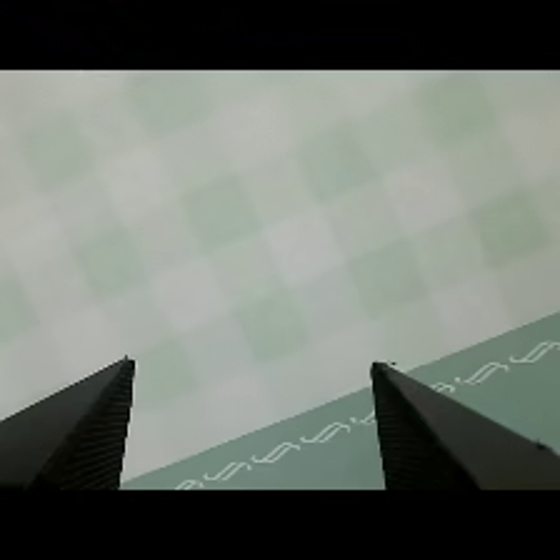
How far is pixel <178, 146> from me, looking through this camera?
0.372 meters from the camera.
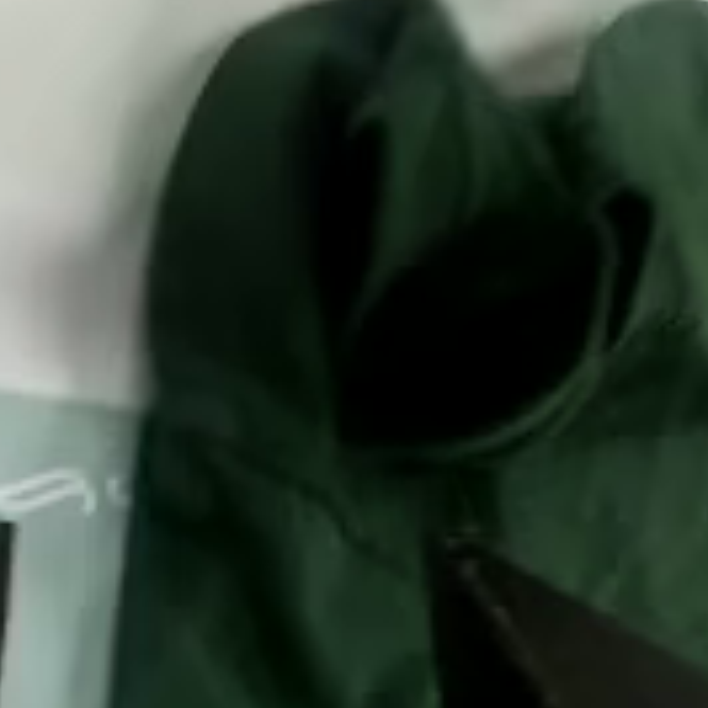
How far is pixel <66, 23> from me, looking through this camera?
0.236 meters from the camera.
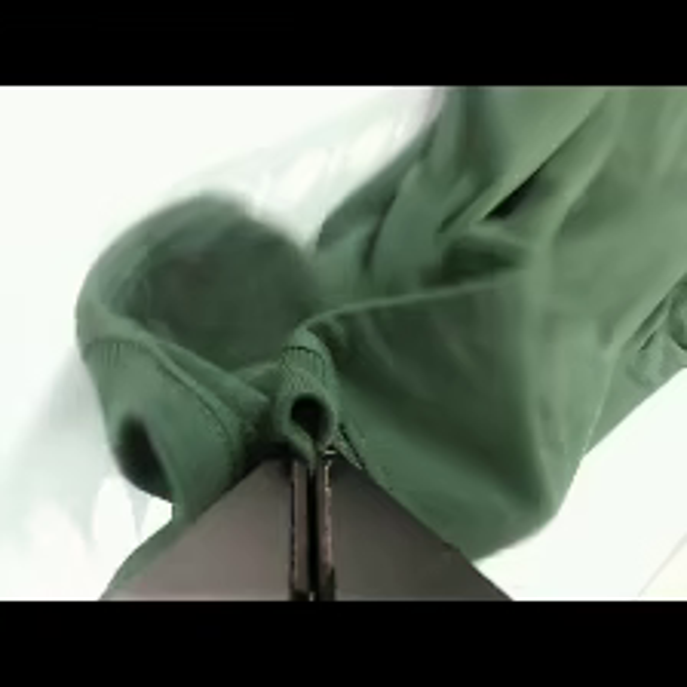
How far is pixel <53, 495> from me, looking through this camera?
0.222 meters from the camera.
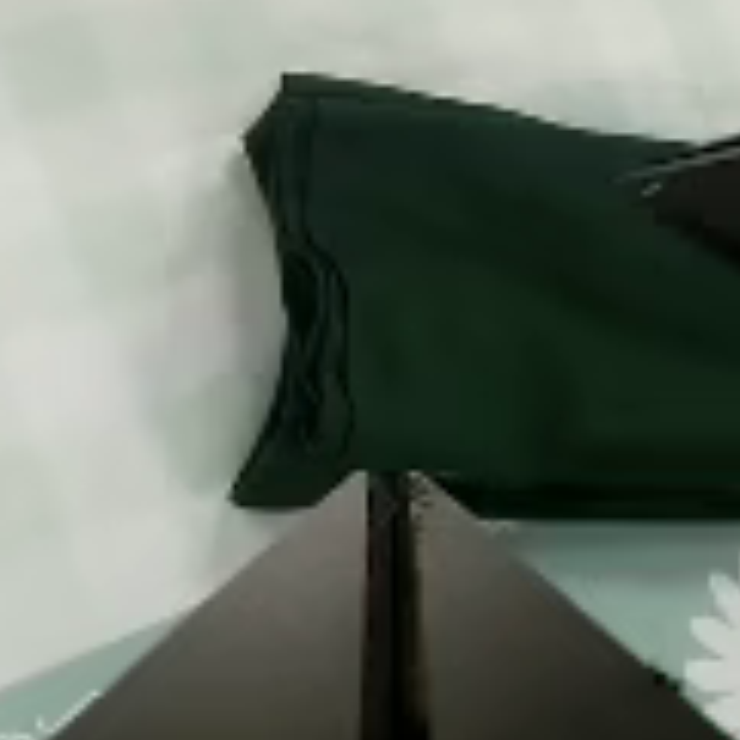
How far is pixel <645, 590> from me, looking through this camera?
0.620 meters from the camera.
